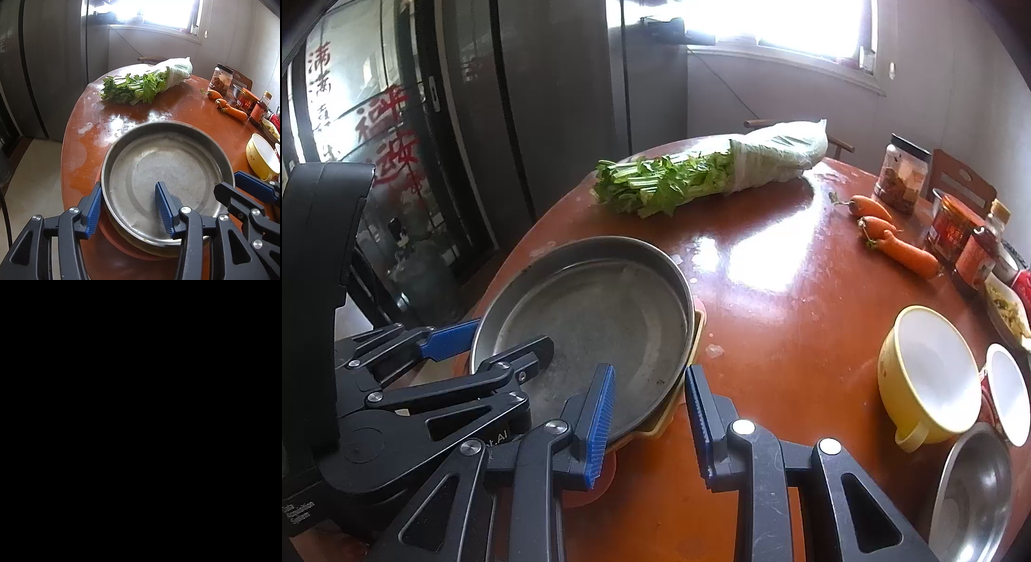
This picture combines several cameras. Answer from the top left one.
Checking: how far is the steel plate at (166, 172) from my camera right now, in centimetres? around 13.5 cm
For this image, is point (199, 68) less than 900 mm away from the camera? no
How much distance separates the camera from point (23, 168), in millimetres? around 833 mm
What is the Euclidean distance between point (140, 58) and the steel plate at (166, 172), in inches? around 45.7 in
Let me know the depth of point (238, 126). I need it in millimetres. around 332 mm
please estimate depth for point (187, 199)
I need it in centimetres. around 11.7 cm
